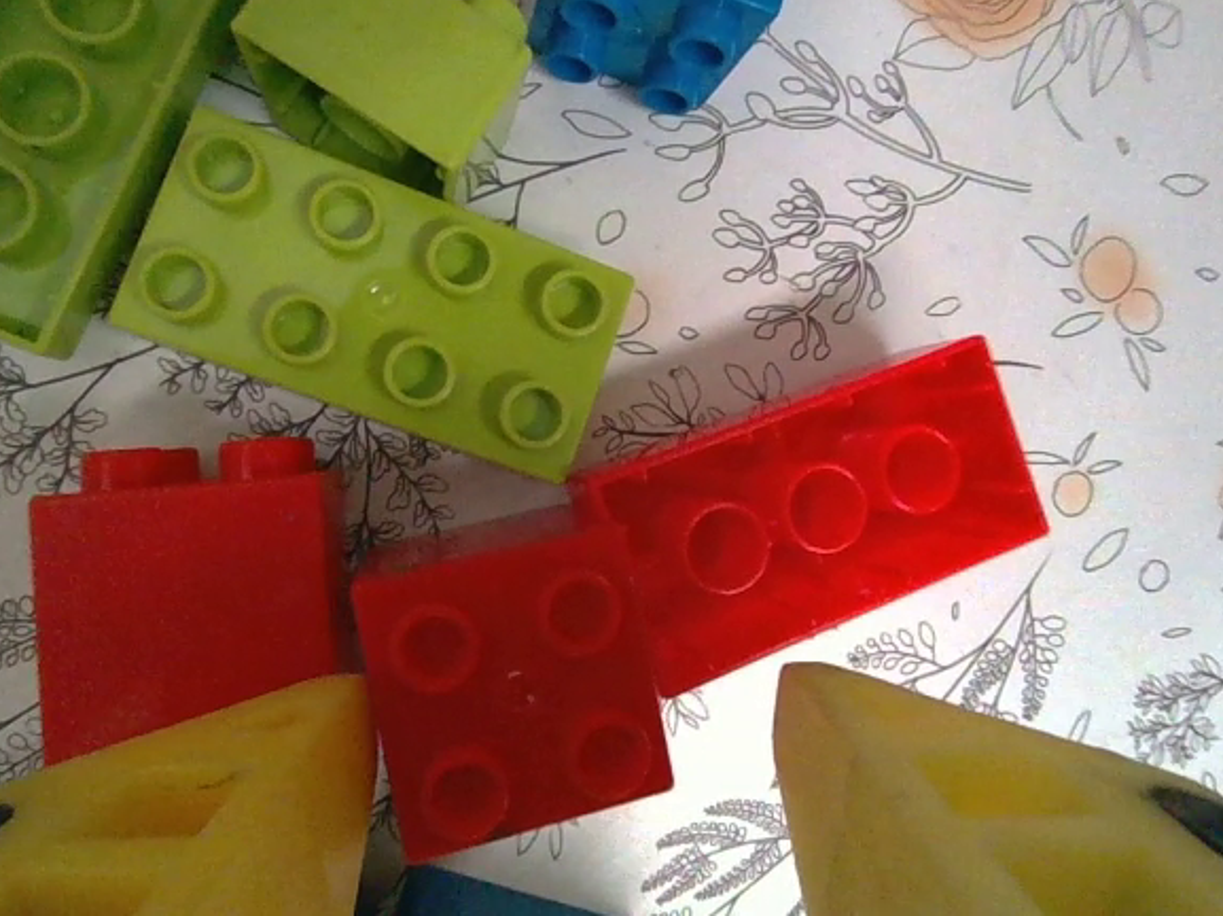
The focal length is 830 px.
How far should the jaws open to grab the red square brick at (511, 694)?
(A) 2.4 inches
(B) 1.2 inches
Answer:
(B)
I'd like the distance from the camera to the red square brick at (511, 694).
(A) 0.9 inches
(B) 6.8 inches
(C) 3.5 inches
(D) 1.8 inches
Answer:
(C)
